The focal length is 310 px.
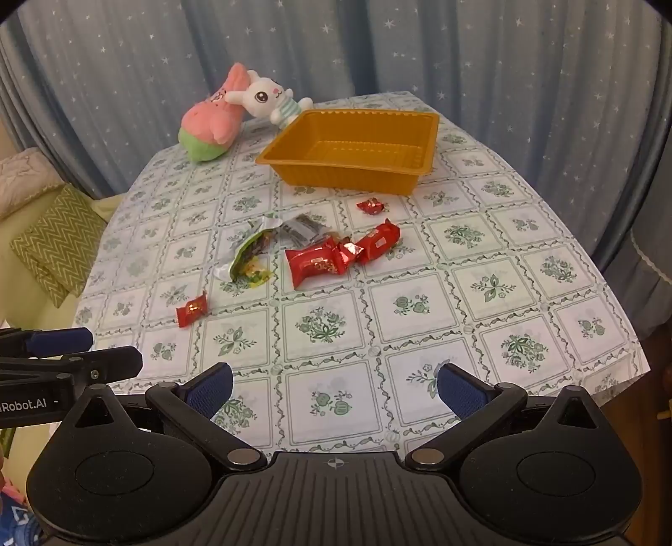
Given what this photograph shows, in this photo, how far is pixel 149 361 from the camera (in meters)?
0.344

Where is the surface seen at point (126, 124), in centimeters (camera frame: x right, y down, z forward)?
(-84.0, -66.8, 92.7)

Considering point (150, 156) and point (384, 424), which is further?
point (150, 156)

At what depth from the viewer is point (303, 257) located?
1.203 ft

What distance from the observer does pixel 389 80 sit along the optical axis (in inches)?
31.46

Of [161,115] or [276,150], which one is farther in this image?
[161,115]

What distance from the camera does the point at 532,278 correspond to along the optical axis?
0.328 meters

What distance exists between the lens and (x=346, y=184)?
473mm

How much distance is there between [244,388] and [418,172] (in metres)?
0.339

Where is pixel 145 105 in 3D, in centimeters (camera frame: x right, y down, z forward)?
(-70.3, -68.6, 85.6)

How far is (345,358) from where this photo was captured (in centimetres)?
31.1

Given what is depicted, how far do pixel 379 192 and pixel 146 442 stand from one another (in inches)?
18.44

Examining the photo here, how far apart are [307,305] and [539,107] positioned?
969 mm

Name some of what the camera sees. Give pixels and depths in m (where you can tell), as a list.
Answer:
- dark clear pack (303, 227)
- silver-green wrapper (252, 252): 0.412 m
- green zigzag cushion (55, 248)
- smaller red pack (378, 240): 0.374 m
- empty orange tray (336, 174): 0.457 m
- lone red candy (192, 310): 0.364 m

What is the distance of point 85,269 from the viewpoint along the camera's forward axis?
1007 mm

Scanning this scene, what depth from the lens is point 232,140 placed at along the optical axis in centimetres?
63.0

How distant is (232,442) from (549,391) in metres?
0.302

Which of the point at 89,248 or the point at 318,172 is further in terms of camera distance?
the point at 89,248
